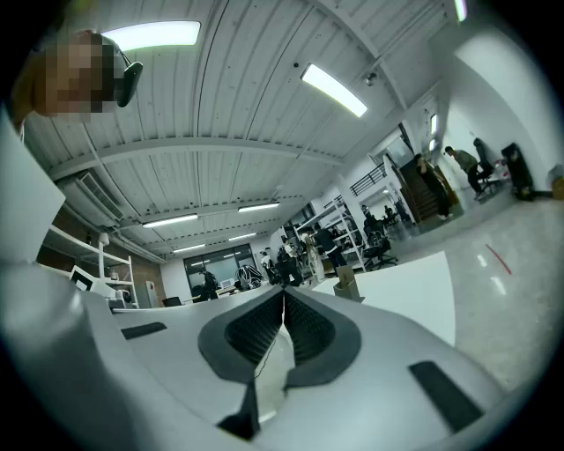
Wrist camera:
Relative to point x=194, y=162, how far back does point x=271, y=203 sit? Tell me briefly. -> Estimated 175 centimeters.
Looking at this photo, what's the depth of point x=306, y=217? Tell me briefly. -> Roughly 588 centimeters.
Looking at this photo, is point x=245, y=137 or point x=389, y=255 farther from where the picture was taken? Tell me briefly. -> point x=389, y=255
Which is farther from the spot the photo was taken from, point x=258, y=194 or point x=350, y=109? Tell me briefly. -> That would be point x=258, y=194.
How far apart, point to point, are point x=194, y=162 and point x=258, y=194? Tell me briefly. -> Looks like 187 centimeters.
